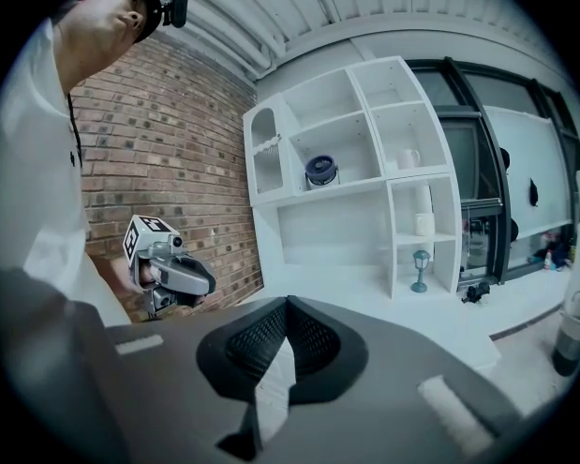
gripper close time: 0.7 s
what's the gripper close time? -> 0.7 s
What is the depth value of the mug at (409,160) in m? -> Approximately 0.449 meters
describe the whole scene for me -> A wide fisheye view shows a white shelf unit with a few items on it, between a brick wall and dark-framed windows. A person in a white top stands on the left, holding a gripper device with black-and-white markers. Another gripper's dark fingers are in the foreground.
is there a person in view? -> Yes, someone in a white top is on the left.
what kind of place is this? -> It's an indoor room with a brick wall, white shelving and dark-framed windows.
